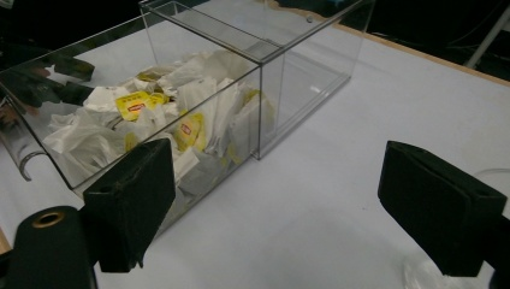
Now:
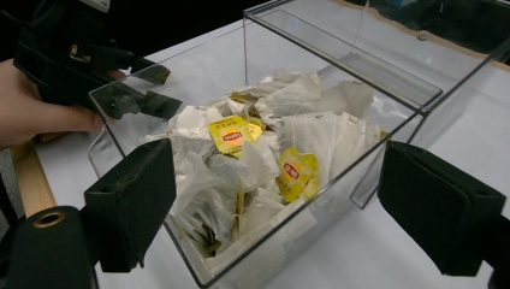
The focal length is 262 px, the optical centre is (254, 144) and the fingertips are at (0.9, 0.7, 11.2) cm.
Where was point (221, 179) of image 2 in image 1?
[112, 131]
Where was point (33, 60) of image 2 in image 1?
out of view
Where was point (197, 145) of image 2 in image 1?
[104, 115]
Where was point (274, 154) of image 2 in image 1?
[170, 117]
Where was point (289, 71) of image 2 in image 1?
[191, 54]
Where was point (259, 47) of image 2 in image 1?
[167, 38]
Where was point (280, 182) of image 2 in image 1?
[179, 140]
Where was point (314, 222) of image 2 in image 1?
[197, 161]
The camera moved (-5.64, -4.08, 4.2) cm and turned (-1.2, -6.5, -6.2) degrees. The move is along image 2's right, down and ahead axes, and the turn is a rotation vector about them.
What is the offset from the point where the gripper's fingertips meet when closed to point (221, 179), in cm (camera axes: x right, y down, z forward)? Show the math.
Same point in image 1: (112, 131)
Lens distortion: small
With the camera's turn undone = (112, 131) rotated by (1.2, 6.5, 6.2) degrees = (150, 113)
Parallax in x = 150 - 221 = -71 px
Pixels from centre = 150 - 254 = -104 px
Depth = (focal length * move right - pixels from centre * move ahead) / parallax = (262 * (-5.64) - (-104) * 4.2) / (-71) = (-1477.68 - (-436.8)) / (-71) = -1040.88 / (-71) = 14.7 cm
Right of the camera = (x - centre x) * depth / focal length = (221 - 254) * 14.7 / 262 = -1.9 cm
Down from the camera = (y - centre y) * depth / focal length = (179 - 144) * 14.7 / 262 = 2.0 cm
Offset = (right, down, depth) - fingertips = (-1.9, 2.0, 14.7) - (0.9, 0.7, 11.2) = (-2.8, 1.3, 3.5) cm
Between the fingers? no
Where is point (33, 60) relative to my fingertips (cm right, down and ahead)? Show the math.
Same point in image 1: out of view, so can't triangulate
Depth ~ 20.7 cm
Right of the camera ~ -17.7 cm
Down from the camera ~ -6.7 cm
Offset = (right, down, depth) - fingertips = (-17.7, -6.7, 20.7) - (0.9, 0.7, 11.2) = (-18.6, -7.4, 9.5) cm
Between the fingers? no
